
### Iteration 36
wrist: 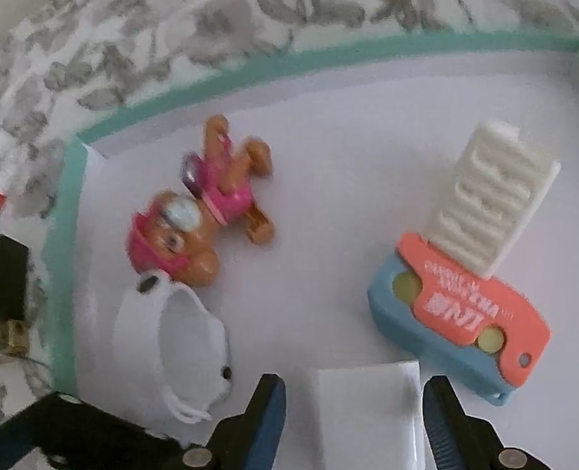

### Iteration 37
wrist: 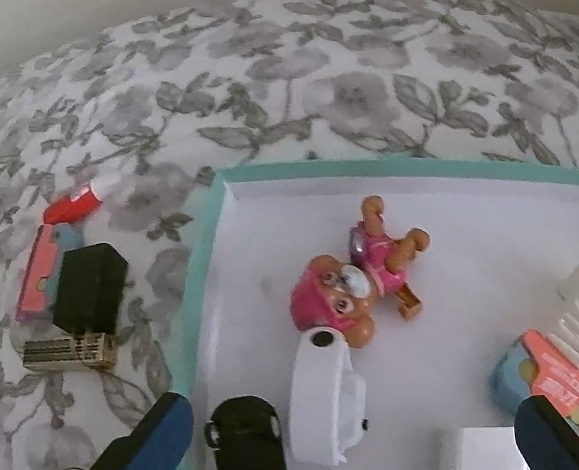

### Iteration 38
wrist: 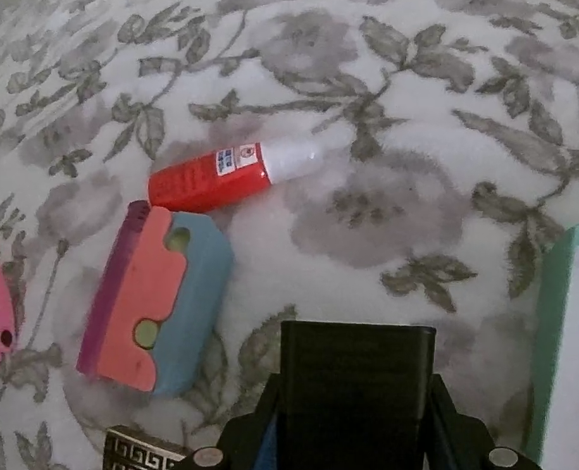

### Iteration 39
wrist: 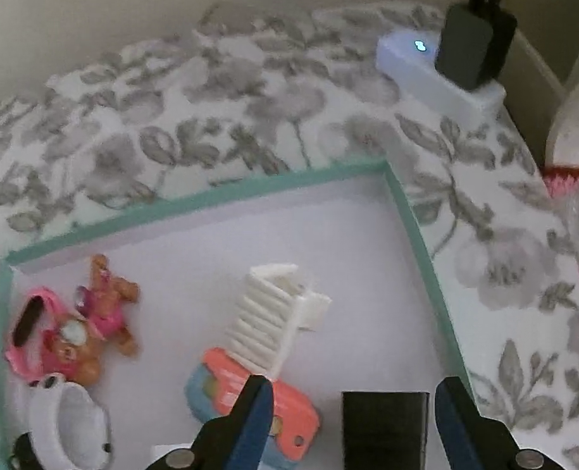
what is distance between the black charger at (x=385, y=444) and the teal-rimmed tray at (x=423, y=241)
Approximately 4.4 in
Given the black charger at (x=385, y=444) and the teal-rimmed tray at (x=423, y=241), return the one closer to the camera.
The black charger
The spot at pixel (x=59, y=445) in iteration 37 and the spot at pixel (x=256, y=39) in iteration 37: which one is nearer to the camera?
The spot at pixel (x=59, y=445) in iteration 37
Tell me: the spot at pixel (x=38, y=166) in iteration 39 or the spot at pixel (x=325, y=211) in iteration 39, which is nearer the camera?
The spot at pixel (x=325, y=211) in iteration 39
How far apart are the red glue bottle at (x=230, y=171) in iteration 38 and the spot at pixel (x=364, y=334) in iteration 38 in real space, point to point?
Approximately 3.7 in
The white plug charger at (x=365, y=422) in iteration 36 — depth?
Approximately 4.7 in
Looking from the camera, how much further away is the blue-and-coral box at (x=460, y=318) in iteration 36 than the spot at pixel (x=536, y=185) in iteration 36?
Approximately 0.8 in
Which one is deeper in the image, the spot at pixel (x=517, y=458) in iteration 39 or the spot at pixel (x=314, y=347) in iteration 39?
The spot at pixel (x=314, y=347) in iteration 39
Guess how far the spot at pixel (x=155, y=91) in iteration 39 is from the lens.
Approximately 14.1 in
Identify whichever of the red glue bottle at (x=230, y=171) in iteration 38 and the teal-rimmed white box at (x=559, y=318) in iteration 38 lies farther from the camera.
The red glue bottle
